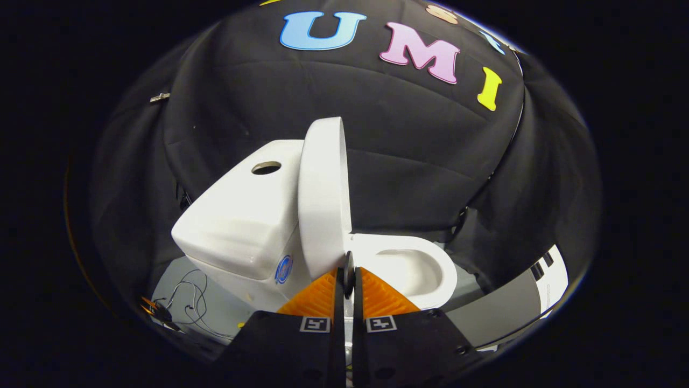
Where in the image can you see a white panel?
(552,275)

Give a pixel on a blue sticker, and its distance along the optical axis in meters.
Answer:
[283,269], 0.166 meters

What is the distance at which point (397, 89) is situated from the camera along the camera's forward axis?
0.529 metres

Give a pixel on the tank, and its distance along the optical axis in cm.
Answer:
(242, 220), 15.2 cm

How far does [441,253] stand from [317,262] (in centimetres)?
56.9

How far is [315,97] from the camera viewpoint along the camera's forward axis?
20.99 inches

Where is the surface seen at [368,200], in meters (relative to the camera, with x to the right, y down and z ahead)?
(0.100, -0.003, 0.879)

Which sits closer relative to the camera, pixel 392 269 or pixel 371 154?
pixel 392 269

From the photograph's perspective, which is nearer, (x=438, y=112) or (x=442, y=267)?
(x=442, y=267)

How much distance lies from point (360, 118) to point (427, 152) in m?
0.354

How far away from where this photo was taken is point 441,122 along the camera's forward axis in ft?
2.056

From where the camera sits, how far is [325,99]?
0.546 metres

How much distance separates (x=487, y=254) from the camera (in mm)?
879

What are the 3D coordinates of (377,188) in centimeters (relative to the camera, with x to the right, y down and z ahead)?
(13.4, -7.1, 83.4)

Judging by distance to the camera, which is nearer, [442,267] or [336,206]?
[336,206]

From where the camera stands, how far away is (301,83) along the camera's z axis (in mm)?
486

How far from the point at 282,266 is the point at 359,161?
2.105 ft

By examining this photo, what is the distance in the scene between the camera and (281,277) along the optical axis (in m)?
0.161

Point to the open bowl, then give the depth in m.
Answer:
(417, 267), 0.567 m

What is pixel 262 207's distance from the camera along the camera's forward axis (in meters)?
0.172
